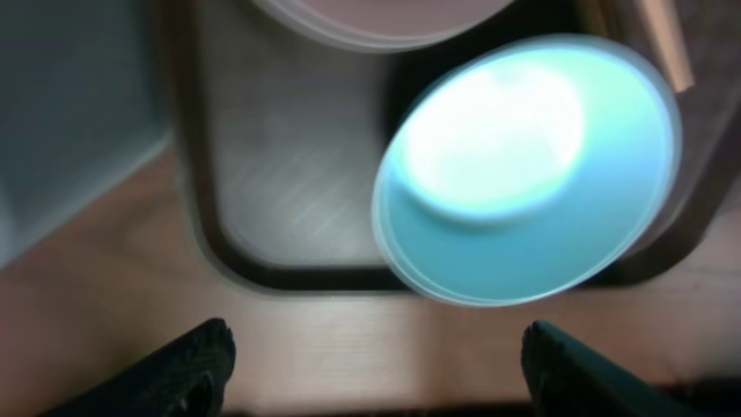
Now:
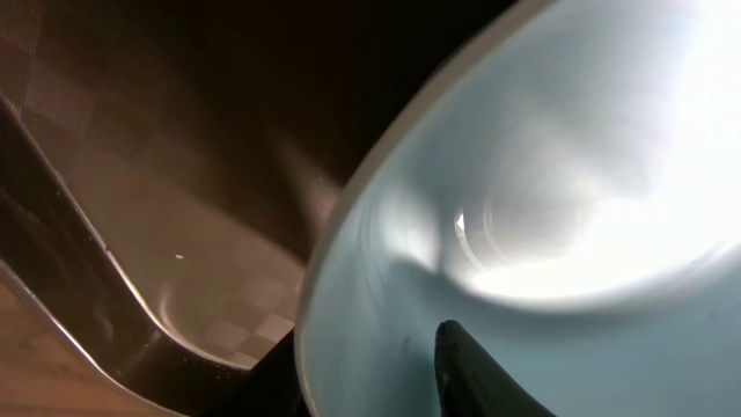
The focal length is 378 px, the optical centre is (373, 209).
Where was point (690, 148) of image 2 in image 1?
[505, 156]
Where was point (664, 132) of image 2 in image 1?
[495, 147]
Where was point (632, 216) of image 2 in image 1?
[483, 185]
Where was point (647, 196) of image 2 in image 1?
[489, 176]
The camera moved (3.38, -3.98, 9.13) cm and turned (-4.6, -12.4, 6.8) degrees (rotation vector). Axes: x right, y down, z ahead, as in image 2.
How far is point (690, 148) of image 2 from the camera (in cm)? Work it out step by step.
In image 1: (505, 156)
Lens distortion: small
Without the rotation = (505, 156) rotated by (4.6, 12.4, -6.8) degrees = (599, 95)
Disparity in x = 599 − 690 = -91 px
Pixels from centre = 599 − 373 = 226 px
Depth = (focal length × move right − pixels from centre × move ahead) / disparity = (378 × 3.38 − 226 × 9.13) / (-91) = (1277.64 − 2063.38) / (-91) = -785.74 / (-91) = 8.6 cm
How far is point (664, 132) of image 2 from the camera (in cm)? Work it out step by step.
In image 1: (495, 147)
Lens distortion: small
Without the rotation = (495, 147) rotated by (4.6, 12.4, -6.8) degrees = (586, 86)
Disparity in x = 586 − 664 = -78 px
Pixels from centre = 586 − 373 = 213 px
Depth = (focal length × move right − pixels from centre × move ahead) / disparity = (378 × 3.38 − 213 × 9.13) / (-78) = (1277.64 − 1944.69) / (-78) = -667.05 / (-78) = 8.6 cm
